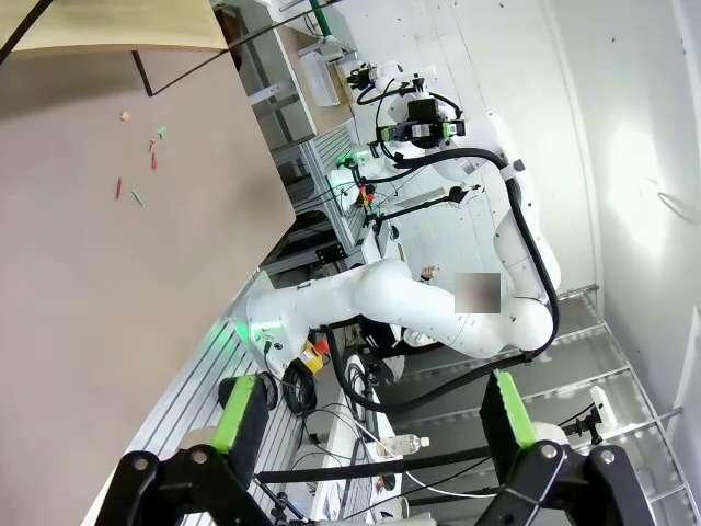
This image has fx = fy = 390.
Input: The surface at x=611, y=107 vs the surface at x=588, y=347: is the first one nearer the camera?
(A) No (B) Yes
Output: (B) Yes
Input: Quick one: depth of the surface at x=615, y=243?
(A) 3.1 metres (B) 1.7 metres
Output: (A) 3.1 metres
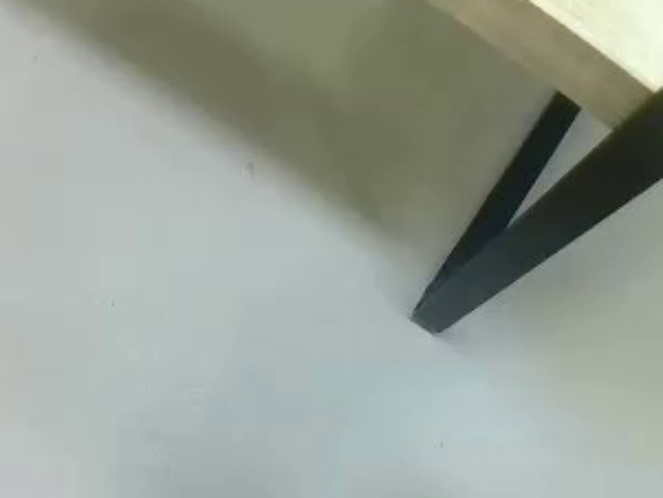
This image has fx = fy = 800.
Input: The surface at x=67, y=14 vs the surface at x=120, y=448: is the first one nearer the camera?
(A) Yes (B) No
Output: (B) No
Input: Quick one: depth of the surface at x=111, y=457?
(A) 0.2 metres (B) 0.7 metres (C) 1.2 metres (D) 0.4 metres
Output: (A) 0.2 metres
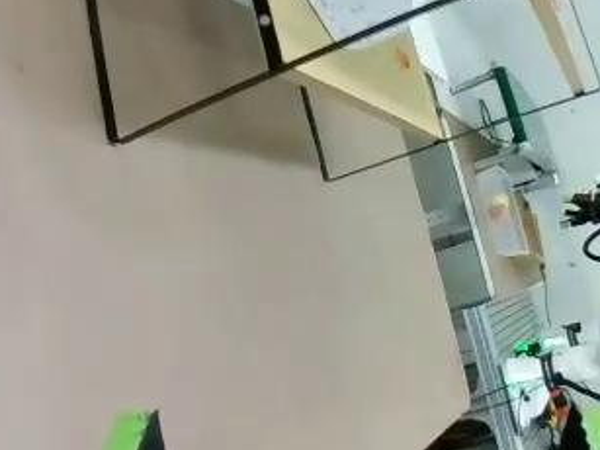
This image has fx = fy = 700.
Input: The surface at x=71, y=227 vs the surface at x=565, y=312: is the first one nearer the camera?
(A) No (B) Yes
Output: (B) Yes
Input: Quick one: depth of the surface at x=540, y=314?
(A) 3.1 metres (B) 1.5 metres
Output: (A) 3.1 metres
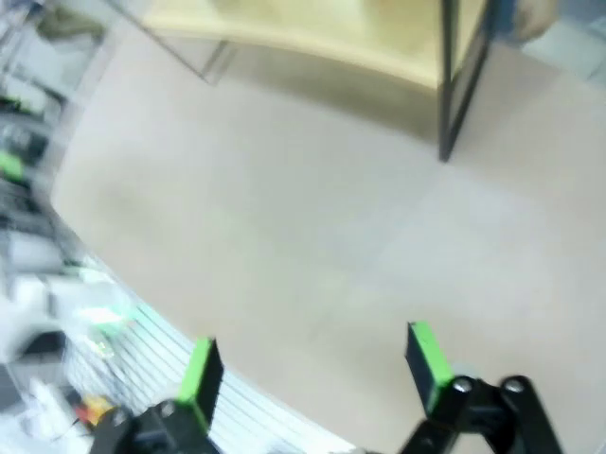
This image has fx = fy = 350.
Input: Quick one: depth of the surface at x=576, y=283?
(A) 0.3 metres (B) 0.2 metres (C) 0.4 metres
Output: (A) 0.3 metres
